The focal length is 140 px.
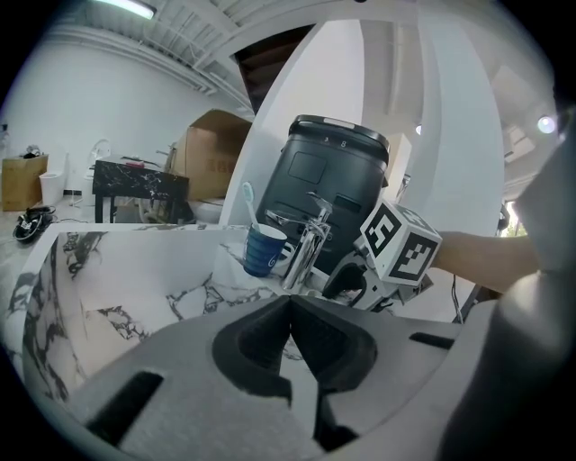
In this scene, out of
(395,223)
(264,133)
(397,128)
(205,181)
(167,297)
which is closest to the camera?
(395,223)

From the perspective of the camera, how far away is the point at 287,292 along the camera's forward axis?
0.844 feet

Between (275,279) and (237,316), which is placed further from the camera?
(275,279)

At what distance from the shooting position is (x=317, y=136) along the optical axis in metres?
0.546

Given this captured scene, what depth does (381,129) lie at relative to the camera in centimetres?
270.4

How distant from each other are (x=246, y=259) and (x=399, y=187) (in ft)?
6.170

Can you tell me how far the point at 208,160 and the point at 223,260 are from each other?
78.5 cm

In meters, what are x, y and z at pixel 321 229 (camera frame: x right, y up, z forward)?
(0.058, 0.000, 0.229)

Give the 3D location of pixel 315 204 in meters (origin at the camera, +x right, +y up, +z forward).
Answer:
(0.117, 0.105, 0.572)

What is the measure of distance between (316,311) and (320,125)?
66.1 centimetres

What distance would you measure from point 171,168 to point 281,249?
1230mm

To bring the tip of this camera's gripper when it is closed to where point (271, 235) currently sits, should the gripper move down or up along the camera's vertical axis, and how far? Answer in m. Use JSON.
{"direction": "up", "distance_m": 0.041}

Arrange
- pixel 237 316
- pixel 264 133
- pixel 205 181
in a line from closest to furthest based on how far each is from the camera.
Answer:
pixel 237 316, pixel 264 133, pixel 205 181

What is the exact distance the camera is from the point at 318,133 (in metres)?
0.539

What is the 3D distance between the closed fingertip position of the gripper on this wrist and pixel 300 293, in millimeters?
176

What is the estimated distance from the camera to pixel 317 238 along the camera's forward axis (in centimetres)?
23.4

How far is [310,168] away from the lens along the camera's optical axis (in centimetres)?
57.0

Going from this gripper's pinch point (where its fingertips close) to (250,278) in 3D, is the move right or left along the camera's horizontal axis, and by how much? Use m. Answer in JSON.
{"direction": "left", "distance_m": 0.085}

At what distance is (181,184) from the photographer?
635mm

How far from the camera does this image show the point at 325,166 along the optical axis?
0.546 m

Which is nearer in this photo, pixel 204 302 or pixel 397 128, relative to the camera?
pixel 204 302

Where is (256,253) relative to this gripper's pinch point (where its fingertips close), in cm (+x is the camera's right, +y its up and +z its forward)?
(-6.6, 0.9, 13.0)

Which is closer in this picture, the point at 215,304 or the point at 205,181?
the point at 215,304

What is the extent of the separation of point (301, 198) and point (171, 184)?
701 mm

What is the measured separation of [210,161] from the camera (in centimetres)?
77.5

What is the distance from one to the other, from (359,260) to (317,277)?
0.103m

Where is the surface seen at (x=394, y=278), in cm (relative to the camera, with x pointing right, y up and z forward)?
(11.8, -5.5, 12.4)
